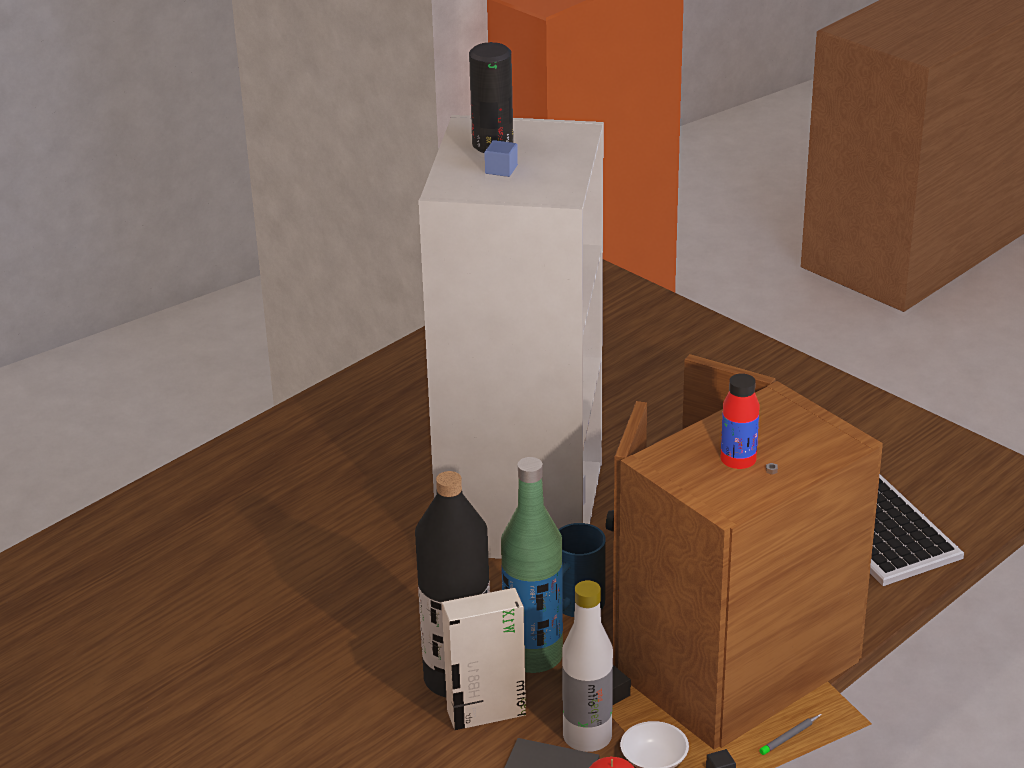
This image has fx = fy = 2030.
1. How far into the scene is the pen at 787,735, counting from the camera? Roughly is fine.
Around 2.5 m.
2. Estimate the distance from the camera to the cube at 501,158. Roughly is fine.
Around 2.5 m.
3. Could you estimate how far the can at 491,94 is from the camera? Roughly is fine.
Around 2.5 m.
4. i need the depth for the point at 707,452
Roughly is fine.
Around 2.4 m.
